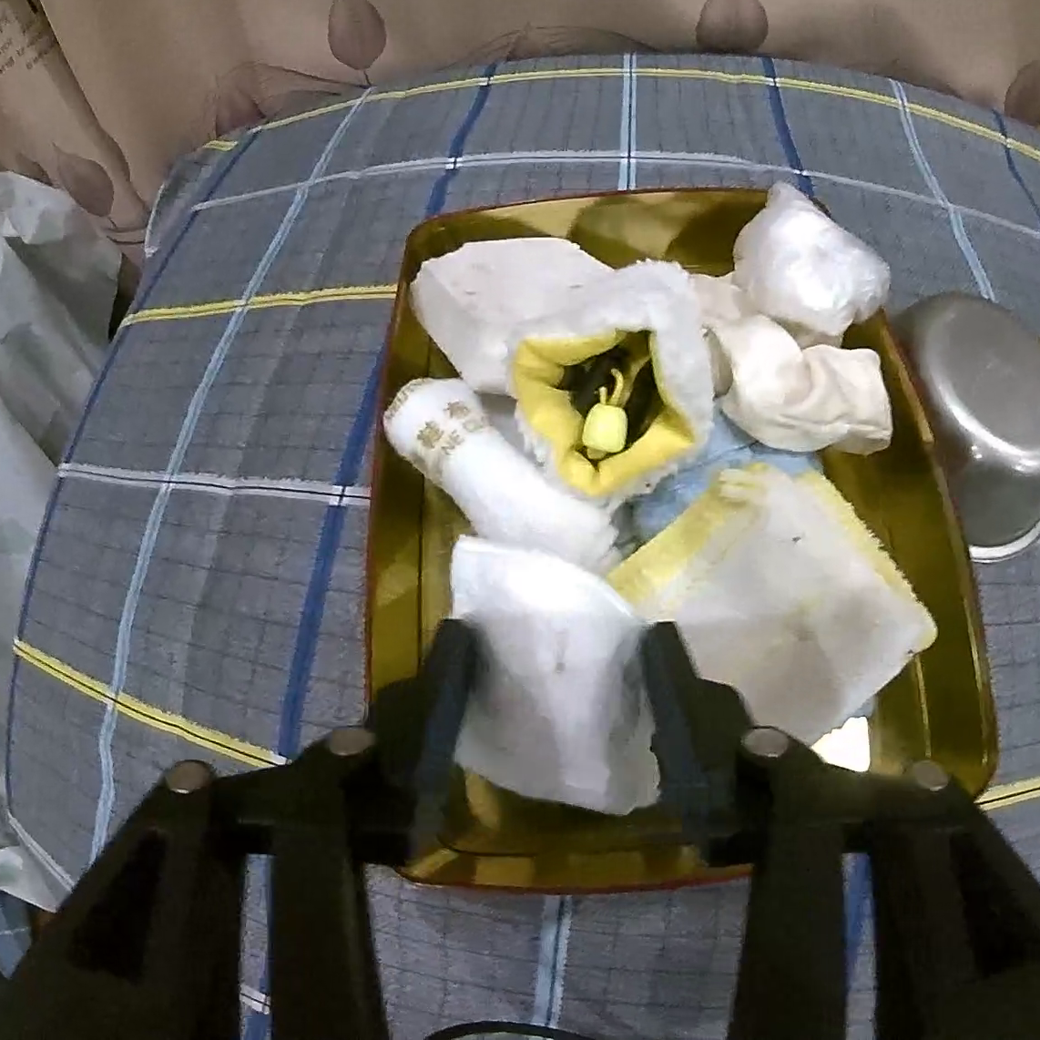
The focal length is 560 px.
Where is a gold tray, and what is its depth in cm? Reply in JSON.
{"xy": [502, 841], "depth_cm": 15.6}
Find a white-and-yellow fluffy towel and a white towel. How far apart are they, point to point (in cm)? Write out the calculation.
White-and-yellow fluffy towel: at (790, 606), depth ≈ 12.3 cm
White towel: at (436, 425), depth ≈ 16.0 cm
Difference across the image ≈ 10.2 cm
Depth difference = 16.0 - 12.3 = 3.7 cm
Total distance = √(difference across the image² + depth difference²) = √(10.2² + 3.7²) = 10.9 cm
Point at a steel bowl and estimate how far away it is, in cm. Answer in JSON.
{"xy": [993, 392], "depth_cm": 16.2}
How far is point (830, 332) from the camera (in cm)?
16.3
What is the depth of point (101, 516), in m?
0.221
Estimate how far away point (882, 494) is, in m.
0.178
